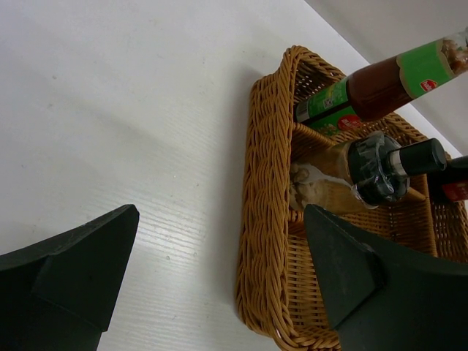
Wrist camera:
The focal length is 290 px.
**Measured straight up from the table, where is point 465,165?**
10 cm

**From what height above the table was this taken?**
23 cm

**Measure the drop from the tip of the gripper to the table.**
10 cm

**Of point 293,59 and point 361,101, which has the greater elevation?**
Point 361,101

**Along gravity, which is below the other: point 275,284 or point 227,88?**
Point 227,88

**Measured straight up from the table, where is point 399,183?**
12 cm

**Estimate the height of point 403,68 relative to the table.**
14 cm

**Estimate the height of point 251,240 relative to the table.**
2 cm

